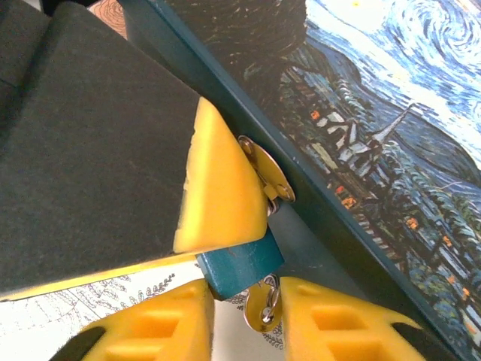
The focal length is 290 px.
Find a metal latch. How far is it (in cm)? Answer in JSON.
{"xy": [276, 184], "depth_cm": 8.2}
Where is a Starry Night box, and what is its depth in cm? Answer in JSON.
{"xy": [356, 92], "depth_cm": 9.2}
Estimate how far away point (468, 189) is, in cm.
8.7
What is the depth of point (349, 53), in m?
0.096
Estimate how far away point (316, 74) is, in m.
0.091
